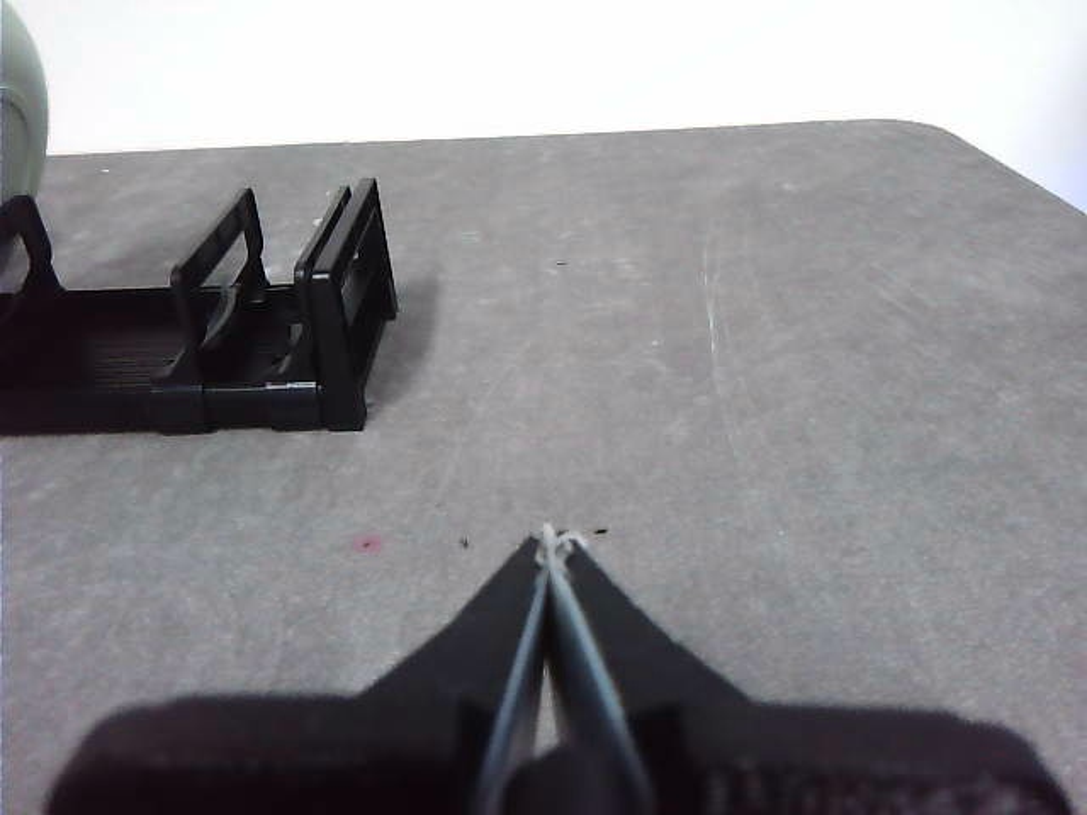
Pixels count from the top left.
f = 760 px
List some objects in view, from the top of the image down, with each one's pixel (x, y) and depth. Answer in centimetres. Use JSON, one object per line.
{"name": "pale green rounded object", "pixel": [22, 90], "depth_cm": 35.5}
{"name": "black plastic rack", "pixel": [225, 345], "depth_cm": 37.8}

